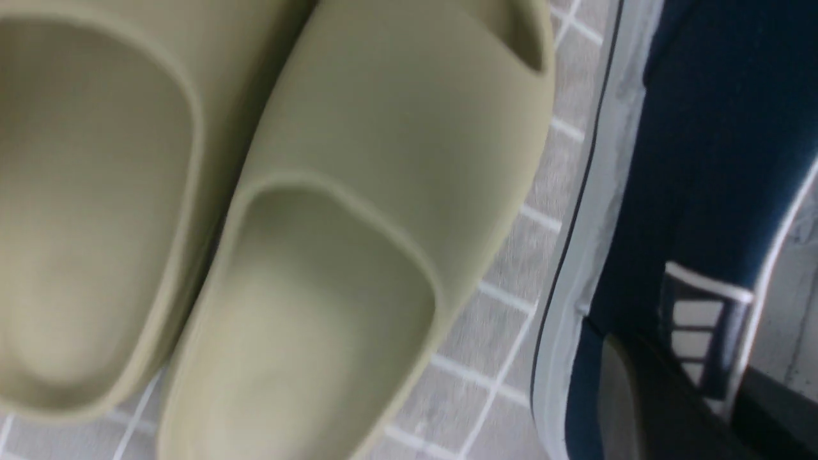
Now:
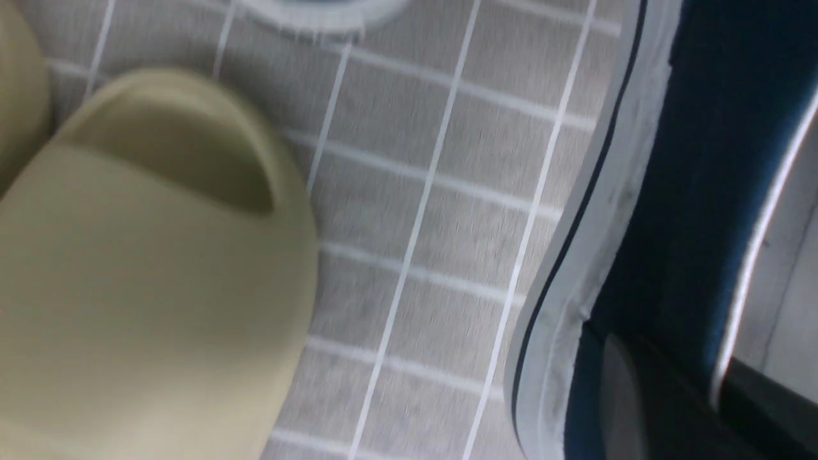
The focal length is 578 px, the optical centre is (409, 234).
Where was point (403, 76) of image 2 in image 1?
out of view
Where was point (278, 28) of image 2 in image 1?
out of view
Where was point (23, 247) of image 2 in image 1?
[344, 68]
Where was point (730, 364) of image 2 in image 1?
on the gripper
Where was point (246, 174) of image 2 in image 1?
[512, 44]
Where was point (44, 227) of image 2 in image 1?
[363, 53]
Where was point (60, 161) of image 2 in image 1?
out of view
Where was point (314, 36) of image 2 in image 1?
out of view
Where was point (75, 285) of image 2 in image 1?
[396, 115]
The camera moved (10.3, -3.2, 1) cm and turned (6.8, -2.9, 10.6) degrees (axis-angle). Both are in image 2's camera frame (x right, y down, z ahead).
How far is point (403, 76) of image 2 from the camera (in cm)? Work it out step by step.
In image 1: out of view, so can't triangulate
Depth ≈ 25.7 cm
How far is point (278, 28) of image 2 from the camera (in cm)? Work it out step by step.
In image 1: out of view, so can't triangulate
Depth ≈ 25.4 cm
